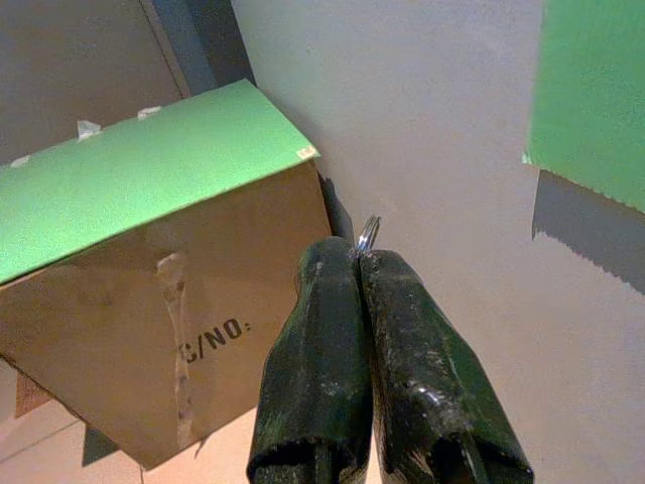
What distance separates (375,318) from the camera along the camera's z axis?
7.1cm

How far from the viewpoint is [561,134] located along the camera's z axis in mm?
220

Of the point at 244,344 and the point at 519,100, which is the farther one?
the point at 244,344

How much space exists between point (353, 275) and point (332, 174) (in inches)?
22.27

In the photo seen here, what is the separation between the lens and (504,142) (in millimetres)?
275

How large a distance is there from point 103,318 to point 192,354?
0.543 feet

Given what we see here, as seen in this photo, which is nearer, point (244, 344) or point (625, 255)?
point (625, 255)

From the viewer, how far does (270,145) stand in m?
0.559

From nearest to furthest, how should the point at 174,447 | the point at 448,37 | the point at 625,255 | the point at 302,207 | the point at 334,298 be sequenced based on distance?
the point at 334,298
the point at 625,255
the point at 448,37
the point at 302,207
the point at 174,447

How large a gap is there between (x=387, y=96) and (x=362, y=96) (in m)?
0.055

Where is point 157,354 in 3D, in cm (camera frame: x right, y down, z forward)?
(-25.6, 18.2, 63.3)

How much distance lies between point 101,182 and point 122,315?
0.197 meters

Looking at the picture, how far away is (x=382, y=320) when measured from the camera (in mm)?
69

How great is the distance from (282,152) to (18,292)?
0.362 m

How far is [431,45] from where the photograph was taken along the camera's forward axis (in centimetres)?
30.5

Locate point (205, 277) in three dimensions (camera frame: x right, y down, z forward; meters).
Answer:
(-0.170, 0.058, 0.594)

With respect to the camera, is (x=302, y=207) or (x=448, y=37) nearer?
(x=448, y=37)

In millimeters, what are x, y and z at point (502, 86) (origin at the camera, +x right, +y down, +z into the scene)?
(115, -97, 257)

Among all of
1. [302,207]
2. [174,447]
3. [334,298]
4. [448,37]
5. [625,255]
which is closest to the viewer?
[334,298]

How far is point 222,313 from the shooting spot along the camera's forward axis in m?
0.649

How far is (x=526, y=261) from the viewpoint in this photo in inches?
12.10

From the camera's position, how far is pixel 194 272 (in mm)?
582

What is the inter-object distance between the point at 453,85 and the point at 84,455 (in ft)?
3.238
